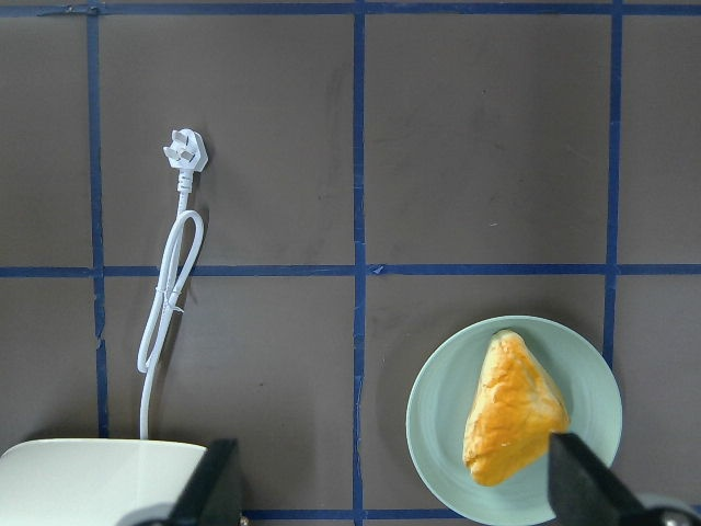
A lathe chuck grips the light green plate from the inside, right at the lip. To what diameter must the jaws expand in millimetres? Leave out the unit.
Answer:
185
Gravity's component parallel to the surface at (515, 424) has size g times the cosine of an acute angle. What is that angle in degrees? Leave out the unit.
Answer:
81
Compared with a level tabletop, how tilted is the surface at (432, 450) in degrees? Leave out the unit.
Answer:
27
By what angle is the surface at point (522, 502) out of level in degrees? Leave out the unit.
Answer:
24
